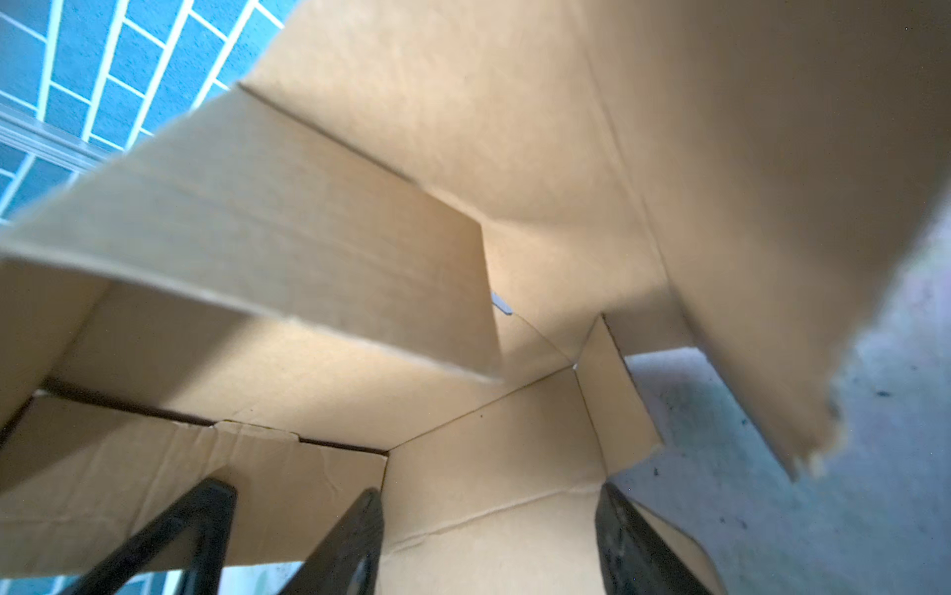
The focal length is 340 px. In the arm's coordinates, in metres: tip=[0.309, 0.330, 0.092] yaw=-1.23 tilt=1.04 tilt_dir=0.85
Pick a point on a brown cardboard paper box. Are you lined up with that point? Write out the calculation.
Brown cardboard paper box: pixel (397, 187)
Spot straight below the gripper: (583, 486)
Gap right in the image: about 0.017 m, ignoring height (the point only appears left of the landing spot because of the viewpoint)
Gap up in the image: about 0.063 m
Image right, in the arm's axes = (cos(yaw), sin(yaw)) = (cos(-1.23), sin(-1.23)) = (0.334, -0.942)
Image up, in the arm's axes = (-sin(yaw), cos(yaw)) = (0.942, 0.334)
Move = gap right * image right + gap up * image up = 0.017 * (0.334, -0.942) + 0.063 * (0.942, 0.334) = (0.065, 0.005) m
Target = tip + move = (0.309, 0.330) + (0.065, 0.005) = (0.374, 0.335) m
Length of the move = sqrt(0.065^2 + 0.005^2) = 0.065 m
Lined up (within 0.02 m)? 0.065 >= 0.02, so no
